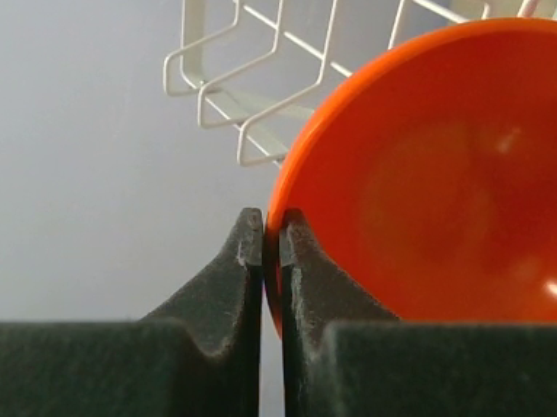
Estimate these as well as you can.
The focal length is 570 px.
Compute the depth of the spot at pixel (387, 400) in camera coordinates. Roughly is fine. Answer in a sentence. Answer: The distance between the camera and the spot at pixel (387, 400) comes out to 3cm.
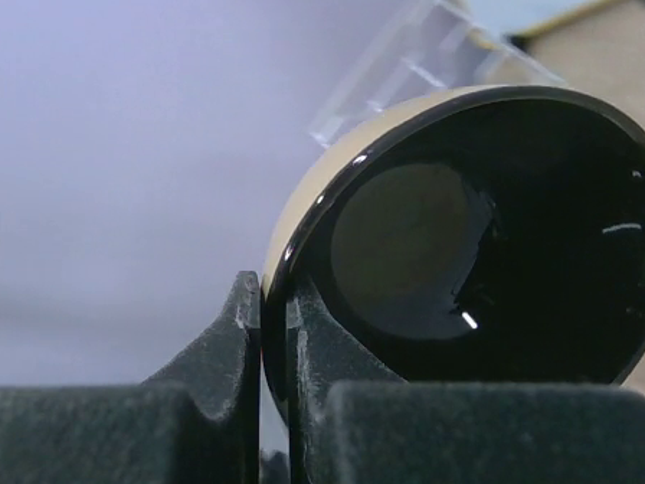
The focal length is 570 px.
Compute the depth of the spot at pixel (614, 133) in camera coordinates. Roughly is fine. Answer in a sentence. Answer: The distance between the camera and the spot at pixel (614, 133) comes out to 15cm.
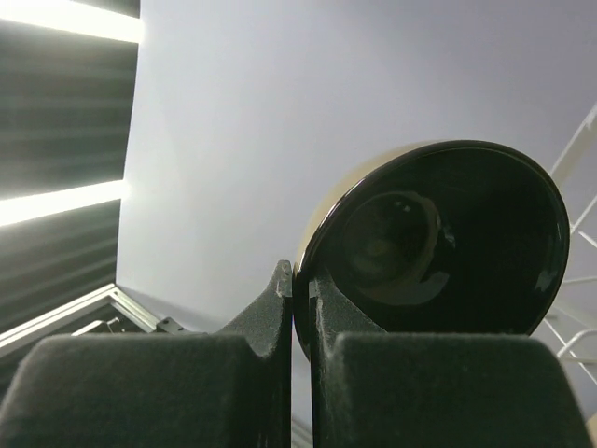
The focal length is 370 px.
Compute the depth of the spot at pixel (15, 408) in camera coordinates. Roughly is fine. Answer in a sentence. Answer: The distance between the camera and the spot at pixel (15, 408) comes out to 3cm.
